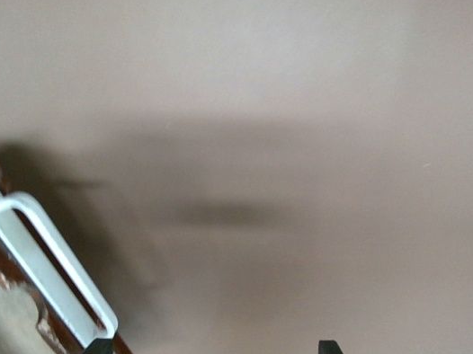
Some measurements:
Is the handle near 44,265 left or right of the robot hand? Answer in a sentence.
To grasp the handle near 44,265, the jaws have to slide left.
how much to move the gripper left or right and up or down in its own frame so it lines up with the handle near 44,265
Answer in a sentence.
In the gripper's frame, pointing the fingers straight at the handle near 44,265 calls for a shift of 18.0 cm left and 2.7 cm down.
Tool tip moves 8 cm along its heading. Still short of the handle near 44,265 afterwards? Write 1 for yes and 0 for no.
1
